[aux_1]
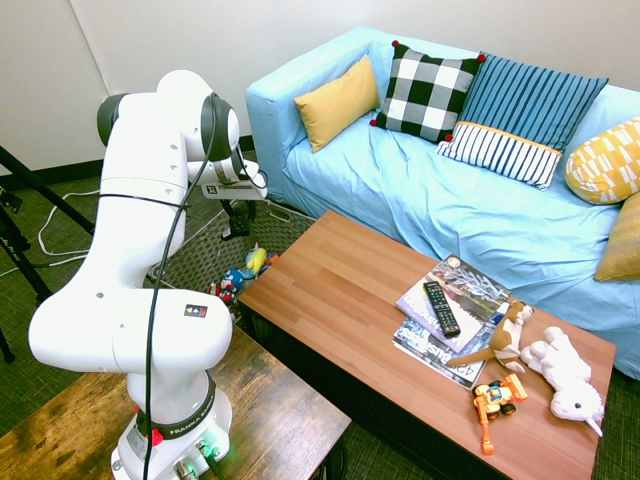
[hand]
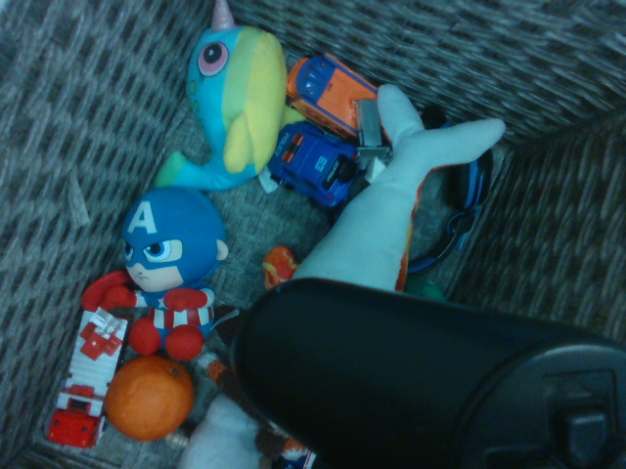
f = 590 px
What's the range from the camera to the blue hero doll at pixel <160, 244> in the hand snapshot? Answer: approx. 16.8 inches
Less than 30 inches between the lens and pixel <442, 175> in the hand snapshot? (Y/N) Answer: Y
